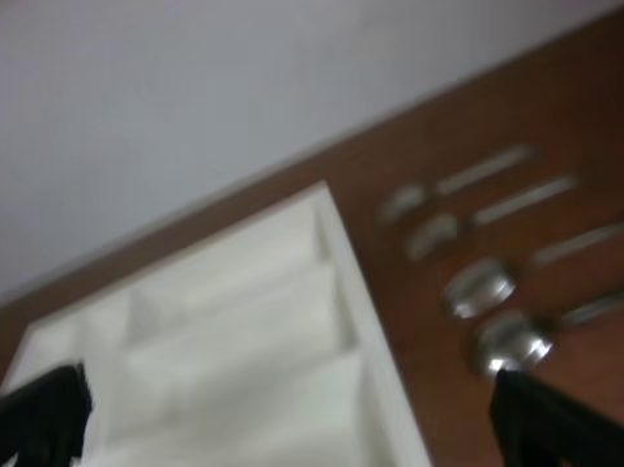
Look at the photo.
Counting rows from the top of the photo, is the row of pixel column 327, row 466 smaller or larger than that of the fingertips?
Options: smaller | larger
larger
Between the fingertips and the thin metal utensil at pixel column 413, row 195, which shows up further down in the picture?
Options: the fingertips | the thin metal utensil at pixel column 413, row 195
the fingertips
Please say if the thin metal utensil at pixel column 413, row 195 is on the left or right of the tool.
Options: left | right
right
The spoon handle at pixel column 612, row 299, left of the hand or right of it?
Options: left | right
right
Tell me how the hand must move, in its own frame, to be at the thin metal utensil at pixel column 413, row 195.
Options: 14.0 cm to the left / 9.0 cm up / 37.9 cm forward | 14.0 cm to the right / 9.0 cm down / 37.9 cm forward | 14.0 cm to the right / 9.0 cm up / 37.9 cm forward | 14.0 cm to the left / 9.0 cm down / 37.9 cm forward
14.0 cm to the right / 9.0 cm down / 37.9 cm forward
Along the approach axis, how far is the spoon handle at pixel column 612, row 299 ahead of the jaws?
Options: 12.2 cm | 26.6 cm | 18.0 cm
18.0 cm
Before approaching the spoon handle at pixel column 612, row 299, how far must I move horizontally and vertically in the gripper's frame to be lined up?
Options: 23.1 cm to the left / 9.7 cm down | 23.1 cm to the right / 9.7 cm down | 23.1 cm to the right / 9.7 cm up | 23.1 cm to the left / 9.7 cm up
23.1 cm to the right / 9.7 cm down
